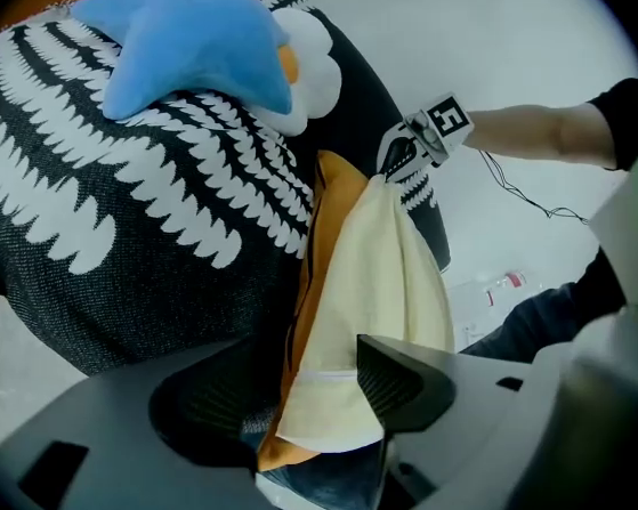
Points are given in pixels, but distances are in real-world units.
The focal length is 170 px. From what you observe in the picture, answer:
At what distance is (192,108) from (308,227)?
0.225m

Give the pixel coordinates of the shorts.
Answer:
(378, 290)

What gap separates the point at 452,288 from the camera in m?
1.130

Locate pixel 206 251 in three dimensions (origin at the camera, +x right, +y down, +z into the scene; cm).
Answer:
(-9.5, -0.3, 12.7)

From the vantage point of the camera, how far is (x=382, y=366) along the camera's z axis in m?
0.071

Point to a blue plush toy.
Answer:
(190, 43)

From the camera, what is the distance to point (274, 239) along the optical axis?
20.3cm

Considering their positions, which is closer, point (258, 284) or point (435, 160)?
point (258, 284)

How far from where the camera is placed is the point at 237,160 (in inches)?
7.00

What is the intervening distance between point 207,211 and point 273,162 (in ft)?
0.538

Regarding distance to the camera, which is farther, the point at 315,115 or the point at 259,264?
the point at 315,115

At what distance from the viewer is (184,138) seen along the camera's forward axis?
0.108 m

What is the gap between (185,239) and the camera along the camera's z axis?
4.45 inches

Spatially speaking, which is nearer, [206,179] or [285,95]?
[206,179]

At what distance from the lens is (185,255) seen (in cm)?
11.2

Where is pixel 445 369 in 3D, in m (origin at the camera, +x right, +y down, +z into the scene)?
(0.046, 0.041, 0.049)

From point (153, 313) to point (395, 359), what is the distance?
0.477 feet

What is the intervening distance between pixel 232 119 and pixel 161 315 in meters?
0.284

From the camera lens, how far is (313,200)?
1.027 ft
